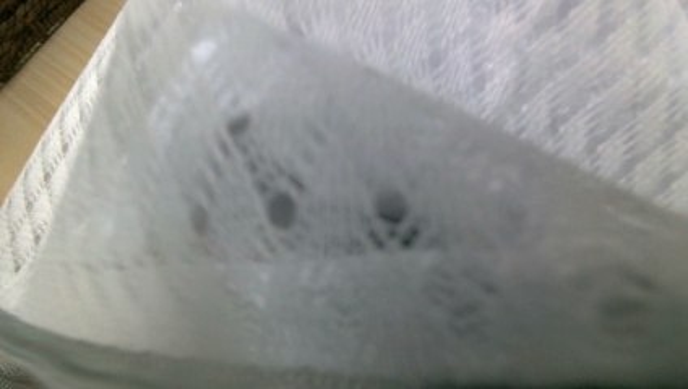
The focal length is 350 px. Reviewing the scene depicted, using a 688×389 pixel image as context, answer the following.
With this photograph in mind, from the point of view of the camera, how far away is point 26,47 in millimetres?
173

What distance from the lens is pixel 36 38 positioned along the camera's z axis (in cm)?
17.4

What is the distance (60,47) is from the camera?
17.8cm

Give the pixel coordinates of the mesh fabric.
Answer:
(341, 211)

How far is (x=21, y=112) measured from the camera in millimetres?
170

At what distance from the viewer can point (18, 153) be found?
0.538 feet

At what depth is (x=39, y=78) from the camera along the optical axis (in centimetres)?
17.4

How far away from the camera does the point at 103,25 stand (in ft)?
0.590

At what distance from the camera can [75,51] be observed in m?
0.177
